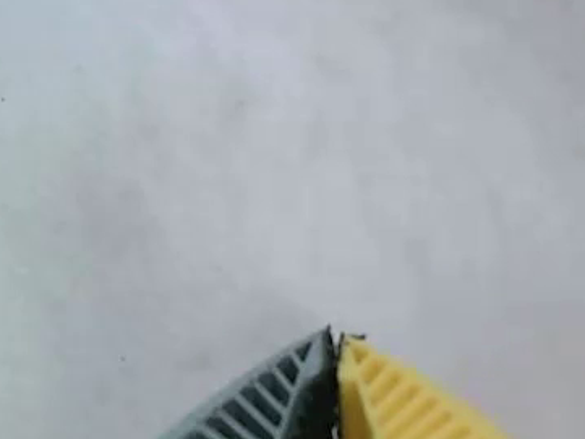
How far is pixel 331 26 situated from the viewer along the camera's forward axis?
0.663 feet

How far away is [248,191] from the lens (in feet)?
0.654

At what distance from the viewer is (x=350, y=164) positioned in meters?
0.188

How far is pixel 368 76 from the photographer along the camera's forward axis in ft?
0.632

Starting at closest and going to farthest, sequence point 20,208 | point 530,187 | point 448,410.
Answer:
point 448,410 < point 530,187 < point 20,208

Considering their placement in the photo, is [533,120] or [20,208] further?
[20,208]

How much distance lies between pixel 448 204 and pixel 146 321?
8.7cm

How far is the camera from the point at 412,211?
0.581 ft

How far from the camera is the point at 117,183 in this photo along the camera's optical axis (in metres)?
0.220

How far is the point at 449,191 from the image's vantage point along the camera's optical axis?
174 mm

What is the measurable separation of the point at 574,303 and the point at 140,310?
11.4cm

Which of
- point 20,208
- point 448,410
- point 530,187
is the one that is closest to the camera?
point 448,410

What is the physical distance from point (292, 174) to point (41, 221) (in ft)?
0.269

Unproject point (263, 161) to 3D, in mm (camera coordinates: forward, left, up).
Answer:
(200, 8, 16)

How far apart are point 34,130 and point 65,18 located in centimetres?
3.8

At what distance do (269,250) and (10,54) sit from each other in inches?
4.84

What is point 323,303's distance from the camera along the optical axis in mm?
181

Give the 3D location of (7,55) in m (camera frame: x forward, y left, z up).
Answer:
(0.255, 0.093, 0.054)

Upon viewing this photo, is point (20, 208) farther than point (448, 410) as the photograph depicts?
Yes

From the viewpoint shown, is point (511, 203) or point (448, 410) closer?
point (448, 410)

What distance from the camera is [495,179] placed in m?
0.170

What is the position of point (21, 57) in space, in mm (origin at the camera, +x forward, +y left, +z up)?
(251, 87, 53)

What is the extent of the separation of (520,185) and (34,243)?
5.63 inches
